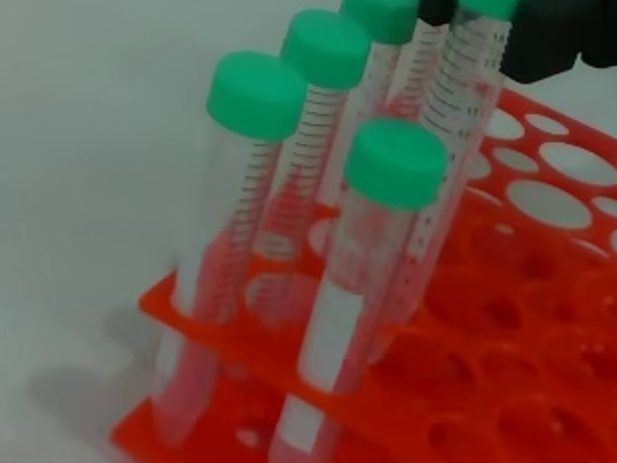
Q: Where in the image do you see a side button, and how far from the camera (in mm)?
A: No side button in this image
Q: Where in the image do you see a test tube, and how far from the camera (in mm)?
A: [457, 103], 301 mm
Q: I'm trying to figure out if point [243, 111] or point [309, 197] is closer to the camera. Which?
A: Point [243, 111]
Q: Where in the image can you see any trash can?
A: No trash can in view
